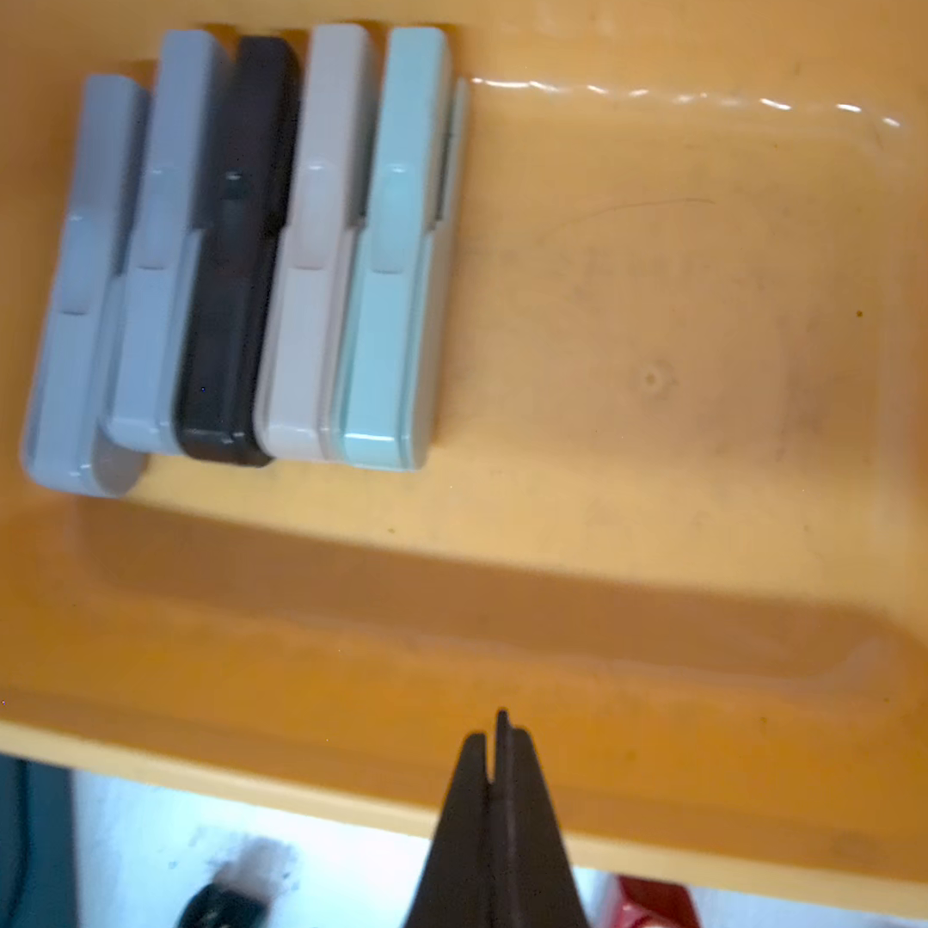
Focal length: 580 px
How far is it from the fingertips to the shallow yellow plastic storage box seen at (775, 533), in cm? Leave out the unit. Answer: 14.7
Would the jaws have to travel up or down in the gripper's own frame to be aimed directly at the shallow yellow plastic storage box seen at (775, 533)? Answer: down
